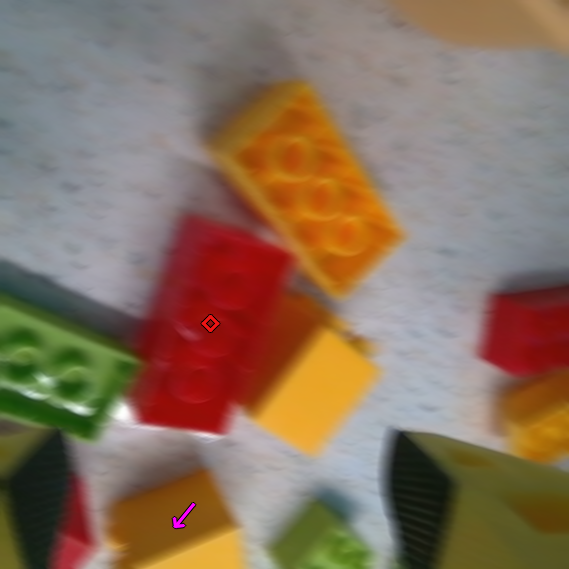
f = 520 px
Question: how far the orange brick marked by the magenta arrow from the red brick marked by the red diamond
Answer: 74mm

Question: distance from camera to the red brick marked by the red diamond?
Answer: 156mm

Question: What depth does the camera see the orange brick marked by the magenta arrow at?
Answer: 174mm

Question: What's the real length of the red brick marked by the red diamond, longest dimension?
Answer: 65mm

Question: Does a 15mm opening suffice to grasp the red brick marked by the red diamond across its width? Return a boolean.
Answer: False

